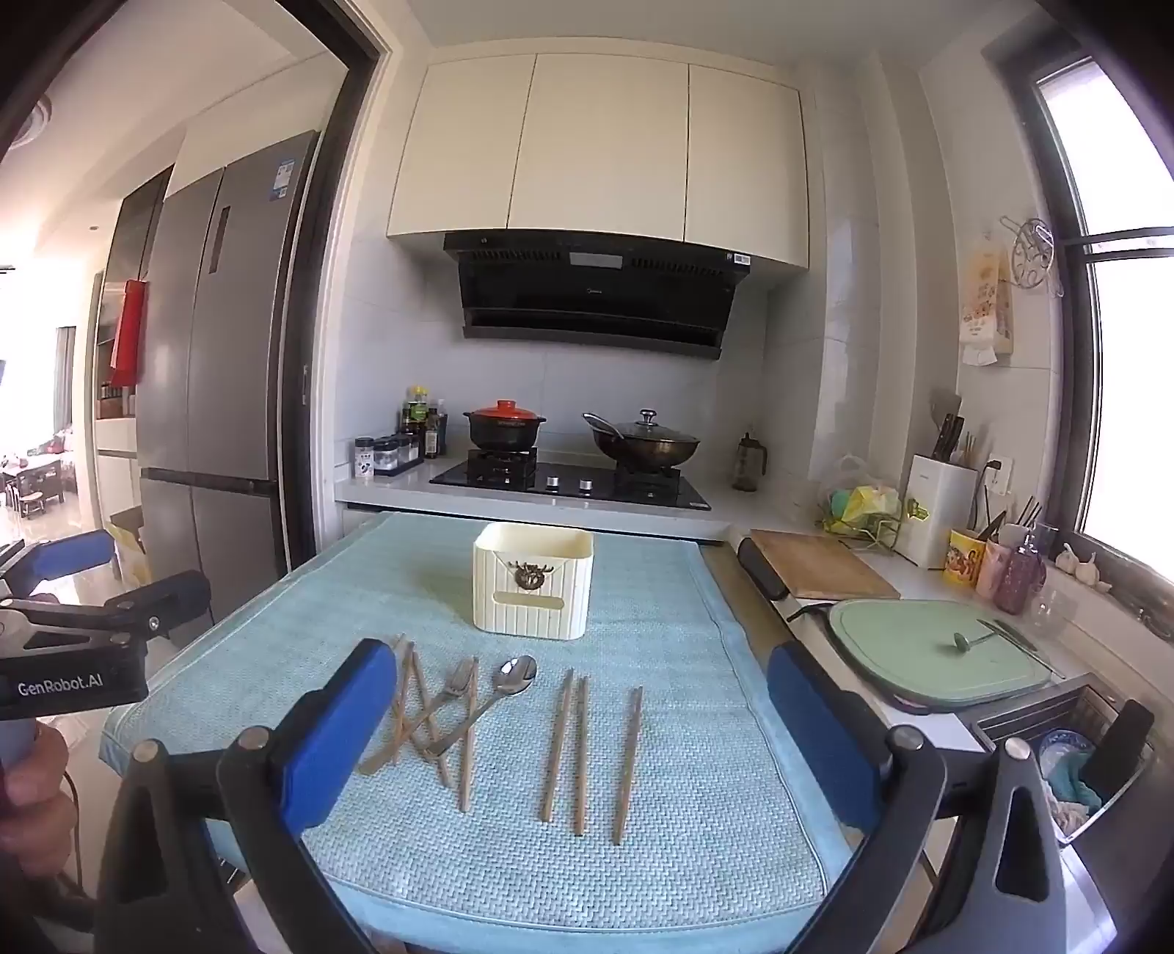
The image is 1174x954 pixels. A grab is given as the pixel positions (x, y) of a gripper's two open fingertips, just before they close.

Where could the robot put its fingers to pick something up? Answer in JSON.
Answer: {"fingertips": [[496, 672], [540, 682]]}

